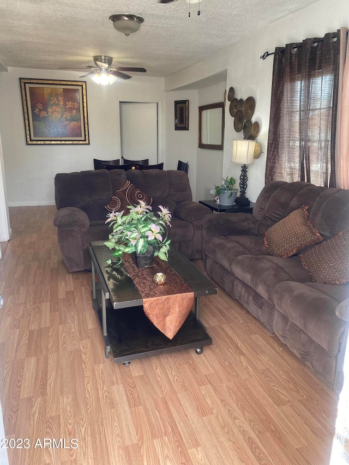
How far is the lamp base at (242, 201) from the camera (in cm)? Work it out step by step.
Edges: (235, 200), (250, 201)
Real size ≈ 17.9 cm
Apparent size = √((250 − 235)² + (201 − 200)²) = 15 px
Focal length ≈ 360 px
Distance from the camera = focal length × real size ÷ apparent size = 360 × 17.9 ÷ 15 = 429.6 cm
